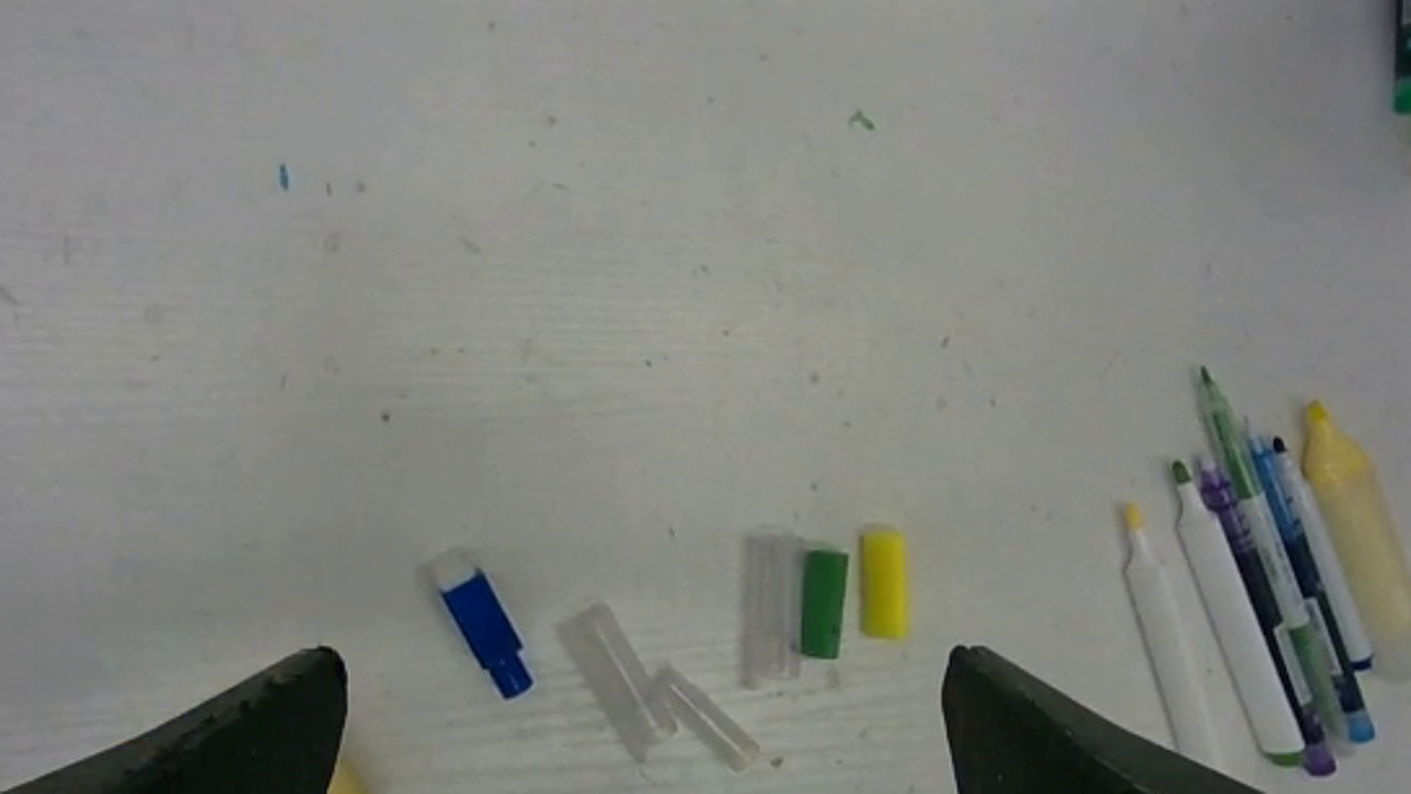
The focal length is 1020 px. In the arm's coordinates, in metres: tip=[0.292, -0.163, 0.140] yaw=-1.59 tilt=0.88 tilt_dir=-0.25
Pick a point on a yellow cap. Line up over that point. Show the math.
Yellow cap: at (885, 561)
Where the gripper would land: (546, 591)
Gap right in the picture ≈ 0.099 m
Gap up in the picture ≈ 0.008 m
Picture right, in the arm's axes = (cos(yaw), sin(yaw)) = (cos(-1.59), sin(-1.59)) = (-0.019, -1.000)
Picture up, in the arm's axes = (-sin(yaw), cos(yaw)) = (1.000, -0.019)
Move = gap right × picture right + gap up × picture up = 0.099 × (-0.019, -1.000) + 0.008 × (1.000, -0.019) = (0.006, -0.099) m
New position = tip + move = (0.292, -0.163) + (0.006, -0.099) = (0.298, -0.262) m
Length of the move = √(0.006² + (-0.099)²) = 0.099 m
Lined up before moving (within 0.02 m)? 0.099 ≥ 0.02, so no
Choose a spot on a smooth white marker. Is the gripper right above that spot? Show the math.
Smooth white marker: at (1202, 535)
Where the gripper would land: (546, 591)
Gap right in the picture ≈ 0.212 m
Gap up in the picture ≈ 0.014 m
Picture right, in the arm's axes = (cos(yaw), sin(yaw)) = (cos(-1.59), sin(-1.59)) = (-0.019, -1.000)
Picture up, in the arm's axes = (-sin(yaw), cos(yaw)) = (1.000, -0.019)
Move = gap right × picture right + gap up × picture up = 0.212 × (-0.019, -1.000) + 0.014 × (1.000, -0.019) = (0.010, -0.212) m
New position = tip + move = (0.292, -0.163) + (0.010, -0.212) = (0.302, -0.375) m
Length of the move = √(0.010² + (-0.212)²) = 0.212 m
Lined up (within 0.02 m)? 0.212 ≥ 0.02, so no
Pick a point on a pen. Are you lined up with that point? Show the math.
Pen: at (1212, 483)
Where the gripper would land: (546, 591)
Gap right in the picture ≈ 0.216 m
Gap up in the picture ≈ 0.031 m
Picture right, in the arm's axes = (cos(yaw), sin(yaw)) = (cos(-1.59), sin(-1.59)) = (-0.019, -1.000)
Picture up, in the arm's axes = (-sin(yaw), cos(yaw)) = (1.000, -0.019)
Move = gap right × picture right + gap up × picture up = 0.216 × (-0.019, -1.000) + 0.031 × (1.000, -0.019) = (0.027, -0.217) m
New position = tip + move = (0.292, -0.163) + (0.027, -0.217) = (0.319, -0.380) m
Length of the move = √(0.027² + (-0.217)²) = 0.219 m
Lined up (within 0.02 m)? 0.219 ≥ 0.02, so no
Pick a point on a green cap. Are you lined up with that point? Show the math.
Green cap: at (828, 566)
Where the gripper would land: (546, 591)
Gap right in the picture ≈ 0.080 m
Gap up in the picture ≈ 0.007 m
Picture right, in the arm's axes = (cos(yaw), sin(yaw)) = (cos(-1.59), sin(-1.59)) = (-0.019, -1.000)
Picture up, in the arm's axes = (-sin(yaw), cos(yaw)) = (1.000, -0.019)
Move = gap right × picture right + gap up × picture up = 0.080 × (-0.019, -1.000) + 0.007 × (1.000, -0.019) = (0.005, -0.080) m
New position = tip + move = (0.292, -0.163) + (0.005, -0.080) = (0.297, -0.243) m
Length of the move = √(0.005² + (-0.080)²) = 0.080 m
Lined up (within 0.02 m)? 0.080 ≥ 0.02, so no
